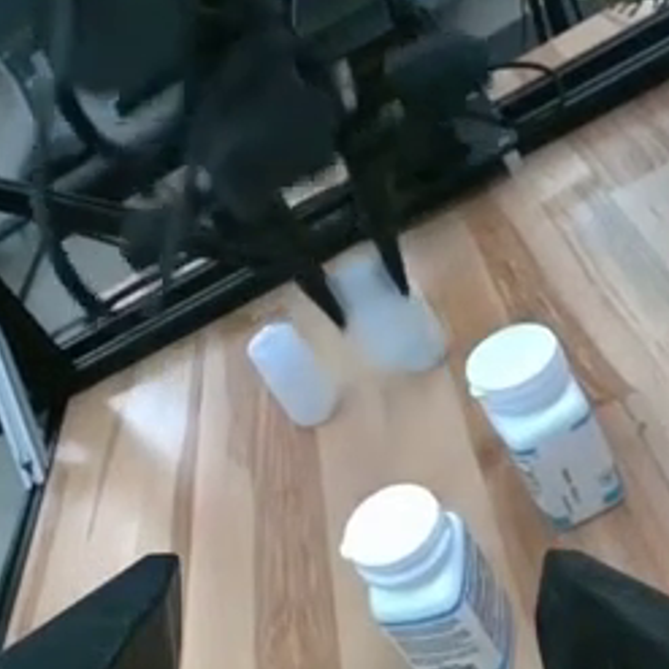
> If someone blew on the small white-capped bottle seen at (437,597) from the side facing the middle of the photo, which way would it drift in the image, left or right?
Right
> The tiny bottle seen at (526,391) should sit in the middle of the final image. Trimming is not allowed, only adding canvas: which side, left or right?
Right
